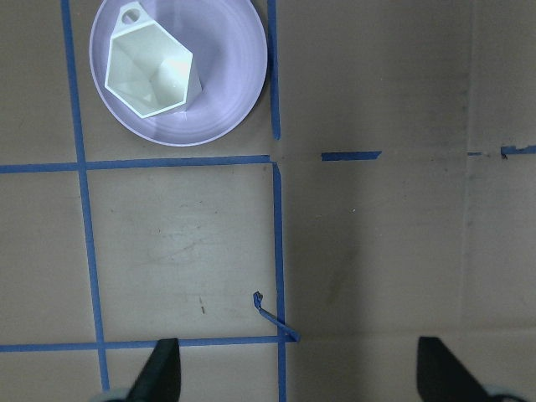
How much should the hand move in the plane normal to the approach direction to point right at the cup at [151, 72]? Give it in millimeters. 151mm left; 177mm up.
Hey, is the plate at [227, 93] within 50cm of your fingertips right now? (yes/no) Yes.
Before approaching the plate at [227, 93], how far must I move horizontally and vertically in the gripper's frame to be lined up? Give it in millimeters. 63mm left; 154mm up.
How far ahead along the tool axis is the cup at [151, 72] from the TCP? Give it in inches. 12.2in.
